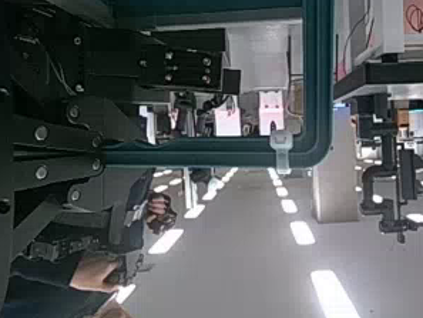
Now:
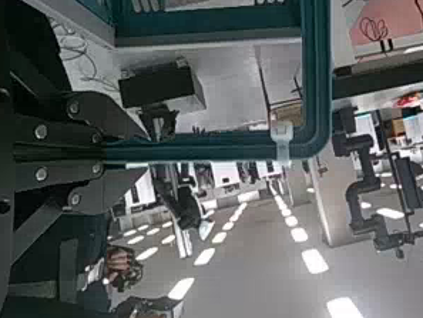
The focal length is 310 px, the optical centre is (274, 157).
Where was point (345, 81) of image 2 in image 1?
[388, 69]
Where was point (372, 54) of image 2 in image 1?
[421, 46]
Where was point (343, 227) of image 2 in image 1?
[334, 206]
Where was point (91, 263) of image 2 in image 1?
[138, 201]
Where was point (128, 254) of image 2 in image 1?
[165, 201]
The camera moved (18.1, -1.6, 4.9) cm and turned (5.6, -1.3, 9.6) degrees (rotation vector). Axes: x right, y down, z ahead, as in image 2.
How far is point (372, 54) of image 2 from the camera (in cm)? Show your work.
In image 1: (421, 46)
Lens distortion: small
Without the rotation = (421, 46) rotated by (-5.6, 1.3, -9.6) degrees = (407, 55)
Disparity in x = 407 − 372 = 35 px
Pixels from centre = 407 − 274 = 133 px
Depth = (focal length × move right − pixels from centre × move ahead) ÷ disparity = (310 × 18.1 − 133 × 4.9) ÷ 35 = (5611 − 651.7) ÷ 35 = 4959.3 ÷ 35 = 141.7 cm
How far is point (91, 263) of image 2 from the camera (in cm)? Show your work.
In image 1: (138, 201)
Lens distortion: small
Without the rotation = (138, 201) rotated by (-5.6, 1.3, -9.6) degrees = (155, 254)
Disparity in x = 155 − 91 = 64 px
Pixels from centre = 155 − 274 = -119 px
Depth = (focal length × move right − pixels from centre × move ahead) ÷ disparity = (310 × 18.1 − (-119) × 4.9) ÷ 64 = (5611 − (-583.1)) ÷ 64 = 6194.1 ÷ 64 = 96.8 cm
